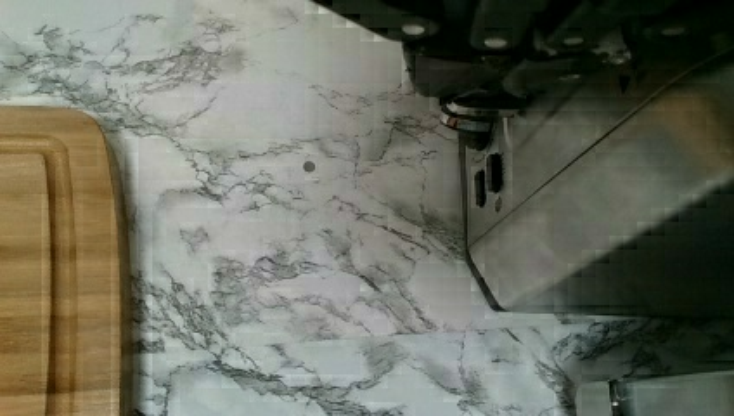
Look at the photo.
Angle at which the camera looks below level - 67°
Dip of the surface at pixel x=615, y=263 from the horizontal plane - 87°
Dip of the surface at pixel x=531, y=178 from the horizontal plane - 89°
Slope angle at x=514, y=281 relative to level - 88°
